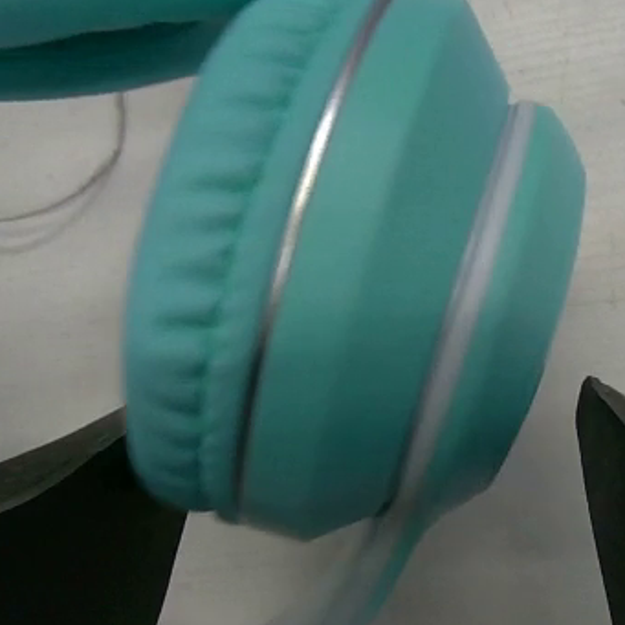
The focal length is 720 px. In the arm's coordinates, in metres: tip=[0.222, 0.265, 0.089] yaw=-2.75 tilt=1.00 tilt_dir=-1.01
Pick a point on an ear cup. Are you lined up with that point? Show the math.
Ear cup: at (358, 239)
Spot straight below the gripper: (390, 402)
Offset right in the picture ≈ 0.017 m (measured parallel to the ground, though from here the point appears left of the landing spot)
Offset up in the picture ≈ 0.020 m
Picture right, in the arm's axes = (cos(yaw), sin(yaw)) = (cos(-2.75), sin(-2.75)) = (-0.924, -0.382)
Picture up, in the arm's axes = (-sin(yaw), cos(yaw)) = (0.382, -0.924)
Move = offset right * picture right + offset up * picture up = 0.017 * (-0.924, -0.382) + 0.020 * (0.382, -0.924) = (-0.008, -0.025) m
Goal = tip + move = (0.222, 0.265) + (-0.008, -0.025) = (0.214, 0.240) m
Length of the move = sqrt((-0.008)^2 + (-0.025)^2) = 0.026 m
Lined up (within 0.02 m)? 0.026 >= 0.02, so no
